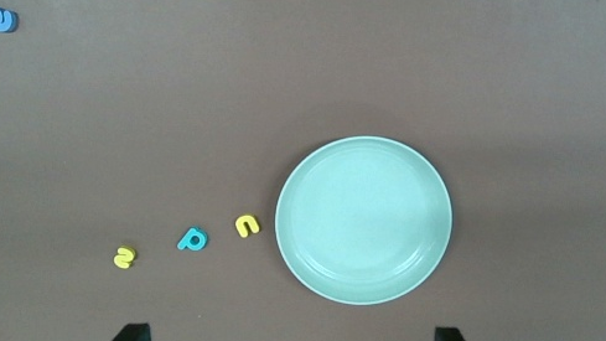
Input: Estimate the distance from the camera to the pale mint-green plate.
Output: 55.6 centimeters
Input: Can I get the width of the pale mint-green plate?
Output: 19.7 centimeters
